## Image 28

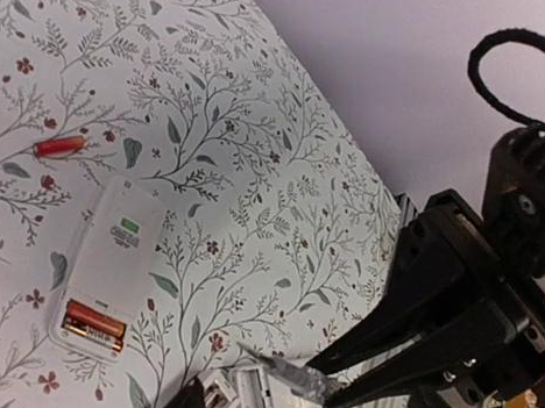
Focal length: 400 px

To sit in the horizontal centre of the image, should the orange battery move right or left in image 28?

Right.

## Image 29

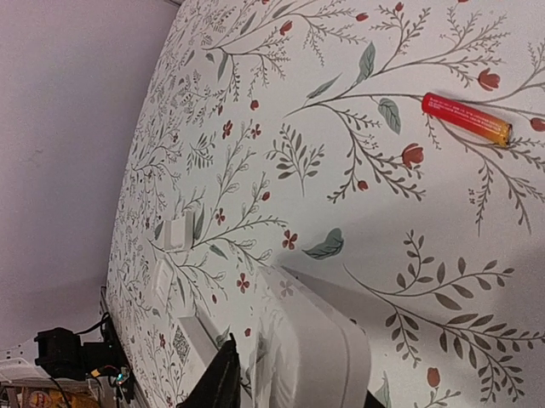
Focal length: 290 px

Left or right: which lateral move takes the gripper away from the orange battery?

Left.

